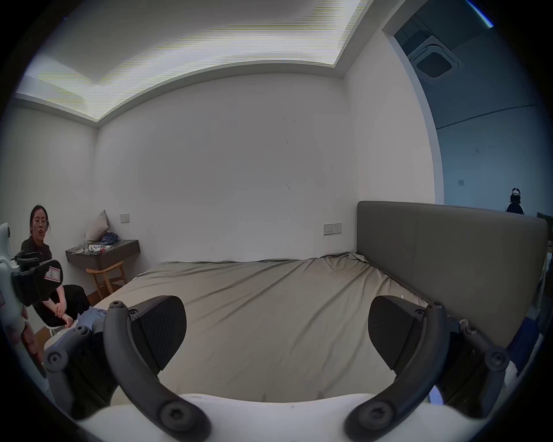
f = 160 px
Input: Where along the depth axis is the point at 158,255, counting from the camera?
Output: I'd say 4.5ft.
Input: Assess if the point at 275,302 is at a larger distance from the camera than the point at 347,158.
Output: nope
Input: Let me know the depth of the point at 270,220.
Output: The depth is 4.6ft.
Input: What's the depth to the point at 402,248?
Output: It's 2.6ft away.
Input: Based on this photo, what's the distance between the point at 270,220 and the point at 288,150?
Output: Roughly 2.1ft in a straight line.
